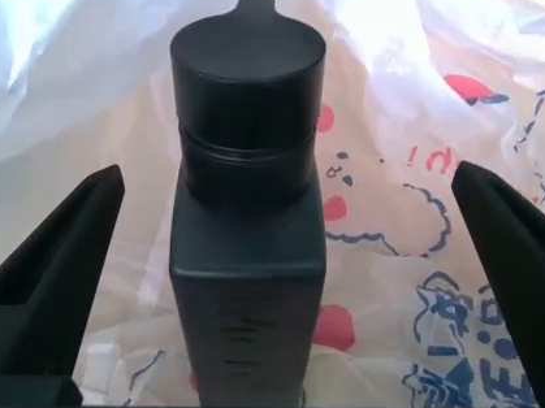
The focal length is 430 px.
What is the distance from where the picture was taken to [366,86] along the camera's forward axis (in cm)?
18.3

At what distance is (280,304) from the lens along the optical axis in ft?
0.300

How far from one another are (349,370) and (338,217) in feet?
0.258

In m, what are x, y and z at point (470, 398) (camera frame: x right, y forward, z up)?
(0.073, 0.159, -0.072)

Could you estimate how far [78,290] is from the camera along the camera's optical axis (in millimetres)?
89

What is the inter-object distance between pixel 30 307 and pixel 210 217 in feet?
0.123

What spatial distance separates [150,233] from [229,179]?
0.443 ft

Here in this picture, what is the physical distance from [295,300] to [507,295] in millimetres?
49

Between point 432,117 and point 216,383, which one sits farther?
point 432,117

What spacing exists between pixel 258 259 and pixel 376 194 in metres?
0.147

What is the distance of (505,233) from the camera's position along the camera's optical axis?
9.8cm

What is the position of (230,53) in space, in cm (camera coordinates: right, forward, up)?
(-0.7, 7.0, 2.5)

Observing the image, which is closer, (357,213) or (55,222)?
(55,222)

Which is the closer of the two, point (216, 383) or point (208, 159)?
point (208, 159)

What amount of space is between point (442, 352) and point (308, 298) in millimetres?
106

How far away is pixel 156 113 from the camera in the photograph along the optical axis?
199 mm

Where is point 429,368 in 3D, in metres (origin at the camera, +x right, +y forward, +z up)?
(0.061, 0.166, -0.064)

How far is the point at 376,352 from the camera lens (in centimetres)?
17.2

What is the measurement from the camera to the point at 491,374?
163 mm

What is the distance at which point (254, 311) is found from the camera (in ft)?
0.306

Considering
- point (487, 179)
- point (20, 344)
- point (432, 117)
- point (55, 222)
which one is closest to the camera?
point (20, 344)

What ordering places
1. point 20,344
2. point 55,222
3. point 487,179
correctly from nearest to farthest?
point 20,344 < point 55,222 < point 487,179

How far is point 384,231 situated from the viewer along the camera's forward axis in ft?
0.691
